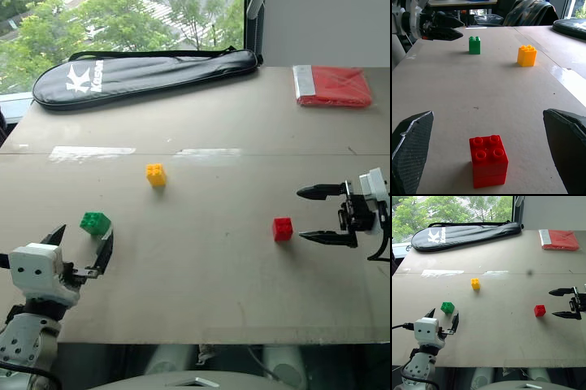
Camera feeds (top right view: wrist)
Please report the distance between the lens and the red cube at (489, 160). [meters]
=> 0.138 m
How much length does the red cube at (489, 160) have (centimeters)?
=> 4.7 cm
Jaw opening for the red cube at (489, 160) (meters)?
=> 0.031 m
